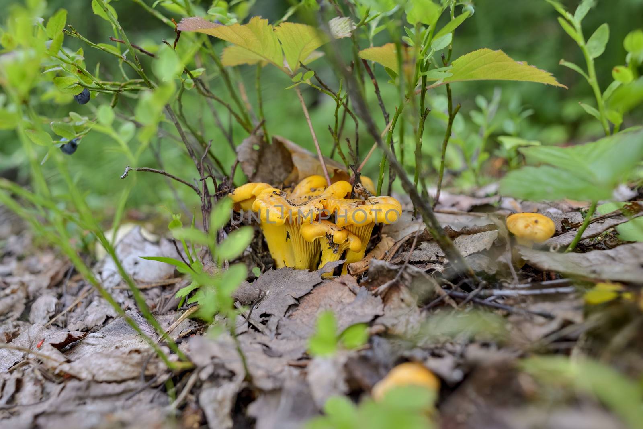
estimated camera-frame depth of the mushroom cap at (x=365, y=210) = 0.227 m.
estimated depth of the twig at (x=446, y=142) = 0.272 m.
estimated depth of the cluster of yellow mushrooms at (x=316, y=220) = 0.243 m.
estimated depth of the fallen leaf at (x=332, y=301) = 0.220 m.
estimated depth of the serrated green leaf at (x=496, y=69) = 0.226 m.
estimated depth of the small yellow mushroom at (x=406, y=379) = 0.155 m.
